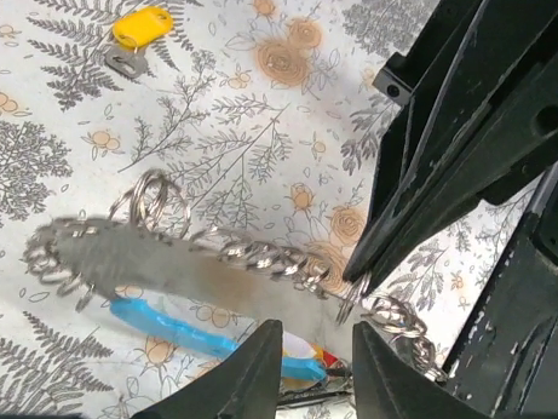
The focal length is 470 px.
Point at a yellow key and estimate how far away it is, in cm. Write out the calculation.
Location: (144, 26)
Opposite edges: (135, 12), (150, 42)
Size in the image = sqrt((150 - 135)^2 + (42 - 12)^2) = 34 px
Physical size: about 2.4 cm
Distance from the camera = focal length * physical size / size in the image = 470 * 2.4 / 34 = 33.2 cm
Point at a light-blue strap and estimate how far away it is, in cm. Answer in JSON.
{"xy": [131, 310], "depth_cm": 25.2}
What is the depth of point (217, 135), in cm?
32.3
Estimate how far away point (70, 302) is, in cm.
25.5
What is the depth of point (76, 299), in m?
0.256
